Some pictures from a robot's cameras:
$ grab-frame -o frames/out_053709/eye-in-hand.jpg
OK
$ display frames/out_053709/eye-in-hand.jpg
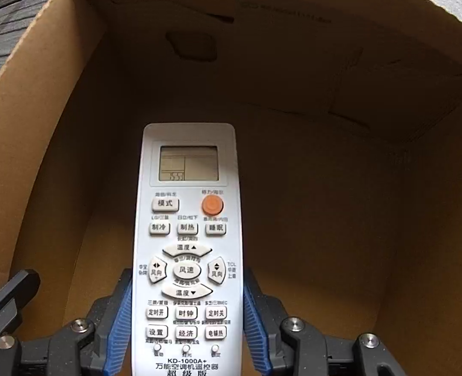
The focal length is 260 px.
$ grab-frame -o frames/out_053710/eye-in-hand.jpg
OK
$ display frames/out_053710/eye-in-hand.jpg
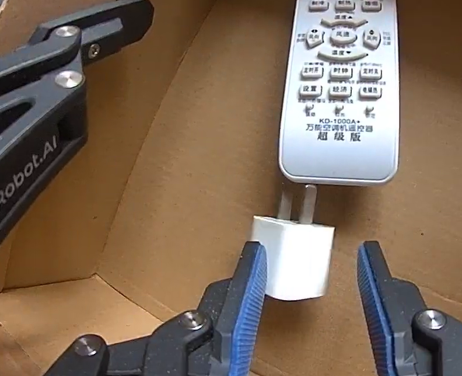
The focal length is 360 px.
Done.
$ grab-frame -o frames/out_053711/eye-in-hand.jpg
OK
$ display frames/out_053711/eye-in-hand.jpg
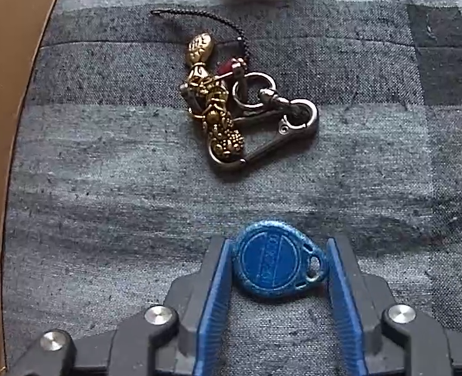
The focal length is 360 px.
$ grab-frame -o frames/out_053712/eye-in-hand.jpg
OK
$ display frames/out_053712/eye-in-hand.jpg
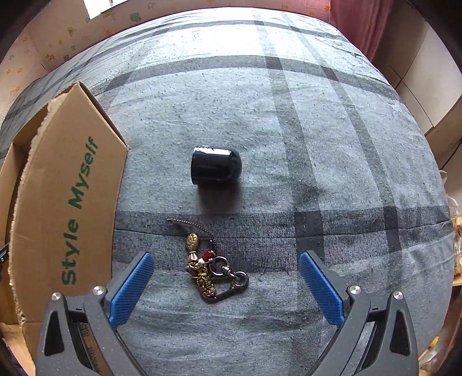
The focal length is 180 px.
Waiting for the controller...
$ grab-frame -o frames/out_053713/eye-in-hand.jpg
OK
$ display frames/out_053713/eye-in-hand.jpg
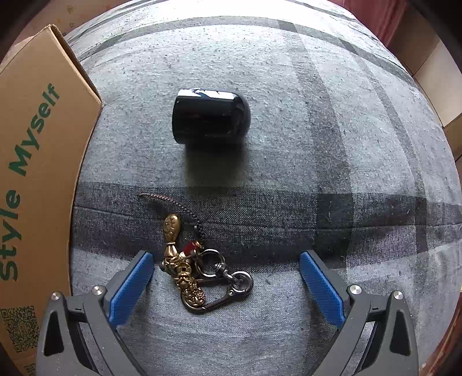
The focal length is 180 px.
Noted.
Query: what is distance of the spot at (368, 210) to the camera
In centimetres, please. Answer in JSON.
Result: {"estimate_cm": 9.5}
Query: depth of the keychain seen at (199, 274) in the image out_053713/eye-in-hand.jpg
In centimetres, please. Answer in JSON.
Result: {"estimate_cm": 9.2}
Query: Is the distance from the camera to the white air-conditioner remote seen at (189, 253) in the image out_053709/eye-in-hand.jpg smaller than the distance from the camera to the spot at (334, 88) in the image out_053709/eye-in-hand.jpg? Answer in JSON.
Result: {"estimate": true}
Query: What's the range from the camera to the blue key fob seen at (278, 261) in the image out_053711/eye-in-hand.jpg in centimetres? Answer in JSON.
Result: {"estimate_cm": 11.6}
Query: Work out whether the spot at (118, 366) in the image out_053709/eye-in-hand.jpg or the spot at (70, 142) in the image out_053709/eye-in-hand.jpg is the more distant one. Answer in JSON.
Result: {"estimate": "spot at (70, 142) in the image out_053709/eye-in-hand.jpg"}
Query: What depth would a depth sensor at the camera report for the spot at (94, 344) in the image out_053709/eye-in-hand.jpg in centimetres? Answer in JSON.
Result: {"estimate_cm": 6.4}
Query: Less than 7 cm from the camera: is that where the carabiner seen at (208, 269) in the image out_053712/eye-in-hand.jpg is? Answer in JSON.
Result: {"estimate": false}
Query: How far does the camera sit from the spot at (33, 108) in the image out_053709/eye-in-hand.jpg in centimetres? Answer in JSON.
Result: {"estimate_cm": 8.9}
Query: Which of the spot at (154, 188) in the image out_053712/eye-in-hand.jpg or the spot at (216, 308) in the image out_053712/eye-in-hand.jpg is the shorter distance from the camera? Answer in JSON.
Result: {"estimate": "spot at (216, 308) in the image out_053712/eye-in-hand.jpg"}
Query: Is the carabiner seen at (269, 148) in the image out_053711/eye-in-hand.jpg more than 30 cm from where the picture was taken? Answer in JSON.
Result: {"estimate": false}
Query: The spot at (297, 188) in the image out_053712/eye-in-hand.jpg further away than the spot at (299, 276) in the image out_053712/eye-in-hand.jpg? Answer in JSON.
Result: {"estimate": true}
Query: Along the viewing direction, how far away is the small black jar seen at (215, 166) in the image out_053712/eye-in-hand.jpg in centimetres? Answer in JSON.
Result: {"estimate_cm": 14.5}
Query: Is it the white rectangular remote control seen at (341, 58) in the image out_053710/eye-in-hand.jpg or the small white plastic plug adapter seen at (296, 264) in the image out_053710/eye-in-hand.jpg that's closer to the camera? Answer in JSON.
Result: {"estimate": "small white plastic plug adapter"}
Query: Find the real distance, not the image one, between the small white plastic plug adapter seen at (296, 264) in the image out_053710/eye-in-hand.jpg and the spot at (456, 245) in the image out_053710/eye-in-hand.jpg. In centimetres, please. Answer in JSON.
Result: {"estimate_cm": 7.8}
